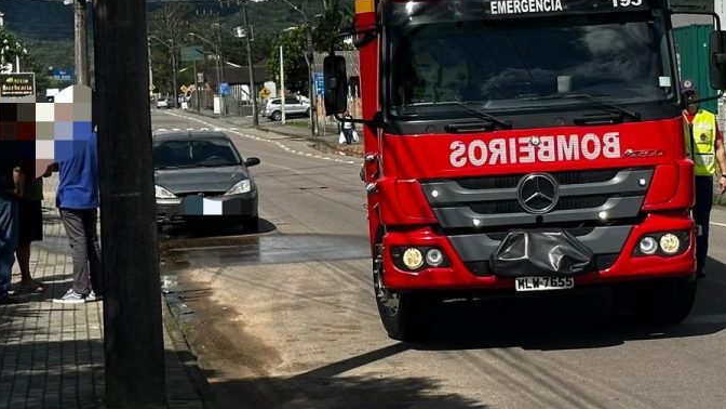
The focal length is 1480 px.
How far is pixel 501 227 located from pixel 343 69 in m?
1.86

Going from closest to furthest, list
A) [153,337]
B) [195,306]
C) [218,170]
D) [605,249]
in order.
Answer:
1. [153,337]
2. [605,249]
3. [195,306]
4. [218,170]

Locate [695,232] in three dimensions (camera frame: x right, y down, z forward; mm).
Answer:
(2363, 196, 10504)

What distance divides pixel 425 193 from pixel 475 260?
58 cm

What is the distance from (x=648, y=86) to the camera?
1049cm

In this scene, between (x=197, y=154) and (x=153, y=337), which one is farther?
(x=197, y=154)

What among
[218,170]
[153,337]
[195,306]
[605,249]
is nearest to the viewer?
[153,337]

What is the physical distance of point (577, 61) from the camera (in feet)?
34.7

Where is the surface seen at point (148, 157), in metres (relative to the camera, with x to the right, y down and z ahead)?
(-1.21, -0.27, 8.40)

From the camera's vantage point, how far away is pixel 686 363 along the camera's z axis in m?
9.72

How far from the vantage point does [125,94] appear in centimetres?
834

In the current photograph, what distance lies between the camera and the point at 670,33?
10.7m

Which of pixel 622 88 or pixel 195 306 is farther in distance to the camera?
pixel 195 306

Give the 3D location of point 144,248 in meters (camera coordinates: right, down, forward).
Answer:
(-1.24, 0.25, 8.43)

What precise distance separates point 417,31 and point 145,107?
2.80 meters

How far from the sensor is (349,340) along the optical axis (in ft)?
37.5

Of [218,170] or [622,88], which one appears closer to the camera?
[622,88]

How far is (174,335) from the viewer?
37.2 ft

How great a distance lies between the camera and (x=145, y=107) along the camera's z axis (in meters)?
8.43

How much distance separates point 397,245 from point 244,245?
378 inches

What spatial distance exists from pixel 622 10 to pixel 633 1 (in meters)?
0.11

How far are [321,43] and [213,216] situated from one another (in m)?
54.4

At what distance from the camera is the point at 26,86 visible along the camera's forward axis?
4368cm
